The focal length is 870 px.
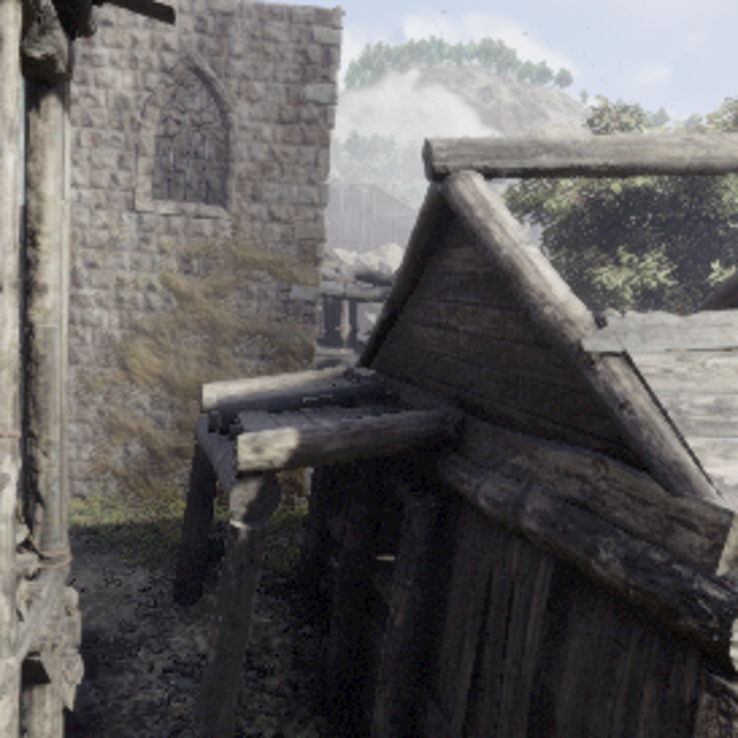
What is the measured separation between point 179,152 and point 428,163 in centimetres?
1592

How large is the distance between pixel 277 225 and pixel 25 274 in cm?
1059

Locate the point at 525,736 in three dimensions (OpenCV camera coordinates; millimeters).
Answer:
(1203, 2868, 6795)

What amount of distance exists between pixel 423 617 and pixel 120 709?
479cm

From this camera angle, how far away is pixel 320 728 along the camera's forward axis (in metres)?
11.2

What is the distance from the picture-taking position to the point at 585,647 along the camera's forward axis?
6.34 meters

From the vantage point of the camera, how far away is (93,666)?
38.9ft

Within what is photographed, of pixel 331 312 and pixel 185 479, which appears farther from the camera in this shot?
pixel 331 312

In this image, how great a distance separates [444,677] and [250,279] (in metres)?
11.4

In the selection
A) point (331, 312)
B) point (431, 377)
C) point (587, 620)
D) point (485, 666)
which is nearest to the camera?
point (587, 620)

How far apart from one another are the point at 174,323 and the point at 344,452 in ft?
33.4

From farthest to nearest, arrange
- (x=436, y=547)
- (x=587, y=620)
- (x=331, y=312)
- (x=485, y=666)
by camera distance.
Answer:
(x=331, y=312)
(x=436, y=547)
(x=485, y=666)
(x=587, y=620)

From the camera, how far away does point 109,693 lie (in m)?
11.6

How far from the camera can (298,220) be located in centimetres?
1840

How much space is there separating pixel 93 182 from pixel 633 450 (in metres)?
14.8

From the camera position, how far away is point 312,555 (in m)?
13.8

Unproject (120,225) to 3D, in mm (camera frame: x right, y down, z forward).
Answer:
(-5295, -3024, 18030)

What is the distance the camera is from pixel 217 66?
18.0 m

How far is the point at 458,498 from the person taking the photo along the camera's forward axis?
29.6ft

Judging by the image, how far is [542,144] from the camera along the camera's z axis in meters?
9.15

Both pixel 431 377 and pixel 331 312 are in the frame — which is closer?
pixel 431 377

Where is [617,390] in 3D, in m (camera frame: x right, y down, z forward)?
(1.77, 0.16, 6.34)
